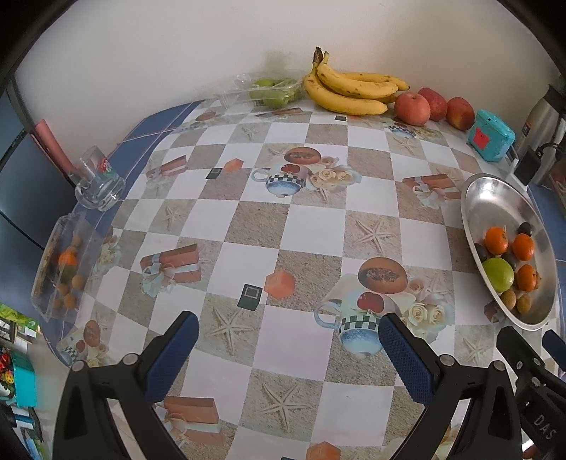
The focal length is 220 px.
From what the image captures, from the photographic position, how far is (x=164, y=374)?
0.217ft

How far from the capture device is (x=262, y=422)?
0.149 m

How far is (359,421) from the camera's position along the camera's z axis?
139mm

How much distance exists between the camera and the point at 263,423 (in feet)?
0.487

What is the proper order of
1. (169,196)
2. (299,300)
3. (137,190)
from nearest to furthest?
(299,300) < (169,196) < (137,190)

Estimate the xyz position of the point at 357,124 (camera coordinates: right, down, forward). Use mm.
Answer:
(124, -216, 319)

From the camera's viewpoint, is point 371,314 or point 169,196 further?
point 169,196

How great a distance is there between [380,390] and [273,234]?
19.3 cm

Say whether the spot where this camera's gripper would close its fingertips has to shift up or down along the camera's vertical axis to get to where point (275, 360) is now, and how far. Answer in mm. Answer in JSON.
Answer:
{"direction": "down", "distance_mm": 65}

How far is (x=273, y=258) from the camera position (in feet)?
0.737

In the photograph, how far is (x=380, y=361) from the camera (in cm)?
16.4

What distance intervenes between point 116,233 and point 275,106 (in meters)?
0.380

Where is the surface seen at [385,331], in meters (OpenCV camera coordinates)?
(0.051, 0.042, 0.097)

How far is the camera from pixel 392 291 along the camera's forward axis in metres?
0.192

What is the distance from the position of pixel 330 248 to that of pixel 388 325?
13.4 centimetres

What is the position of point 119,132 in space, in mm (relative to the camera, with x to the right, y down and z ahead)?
(-667, -465, 582)

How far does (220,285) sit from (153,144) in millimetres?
410

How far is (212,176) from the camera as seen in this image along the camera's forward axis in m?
0.300

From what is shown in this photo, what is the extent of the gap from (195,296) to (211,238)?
2.81 inches

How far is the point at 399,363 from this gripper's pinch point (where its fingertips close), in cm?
7.5

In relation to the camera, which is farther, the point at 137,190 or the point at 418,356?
the point at 137,190

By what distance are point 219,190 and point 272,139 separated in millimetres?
126

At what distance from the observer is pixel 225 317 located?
201 millimetres

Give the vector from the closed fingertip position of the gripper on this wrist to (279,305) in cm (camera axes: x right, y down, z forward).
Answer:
(-0.6, 1.8, 6.9)

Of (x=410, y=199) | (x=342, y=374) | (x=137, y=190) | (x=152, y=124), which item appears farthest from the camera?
(x=152, y=124)

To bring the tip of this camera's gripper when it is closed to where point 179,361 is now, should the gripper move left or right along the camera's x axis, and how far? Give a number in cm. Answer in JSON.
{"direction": "left", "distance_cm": 4.8}

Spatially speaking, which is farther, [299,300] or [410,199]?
[410,199]
